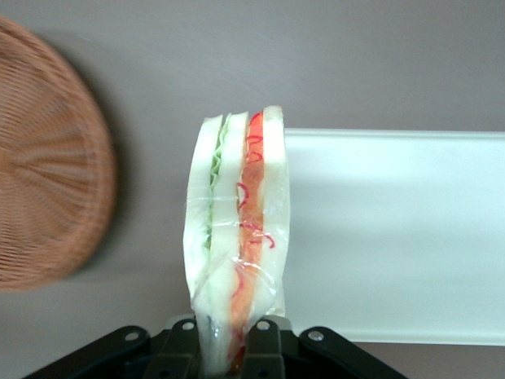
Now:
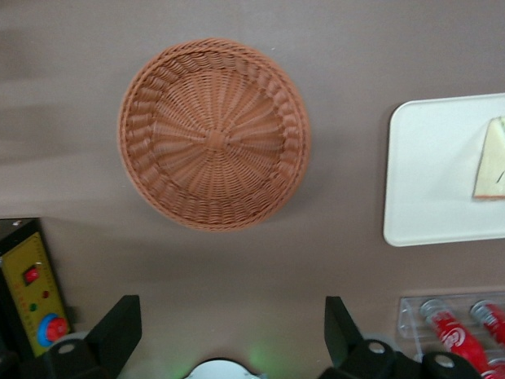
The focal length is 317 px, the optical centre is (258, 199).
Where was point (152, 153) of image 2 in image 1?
out of view
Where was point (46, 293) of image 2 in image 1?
out of view
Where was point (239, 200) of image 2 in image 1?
[37, 249]
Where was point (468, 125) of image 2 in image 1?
[371, 174]
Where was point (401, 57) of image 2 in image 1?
[267, 66]
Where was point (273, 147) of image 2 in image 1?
[82, 177]
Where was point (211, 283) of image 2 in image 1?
[10, 362]
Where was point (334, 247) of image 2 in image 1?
hidden
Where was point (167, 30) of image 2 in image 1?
out of view
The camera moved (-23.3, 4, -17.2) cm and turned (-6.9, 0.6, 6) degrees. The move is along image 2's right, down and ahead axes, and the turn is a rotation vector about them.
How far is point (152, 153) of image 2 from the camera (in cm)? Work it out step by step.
In image 1: out of view, so can't triangulate
Estimated depth ≈ 52.8 cm
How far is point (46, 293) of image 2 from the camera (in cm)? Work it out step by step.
In image 1: out of view, so can't triangulate
Estimated depth ≈ 58.5 cm
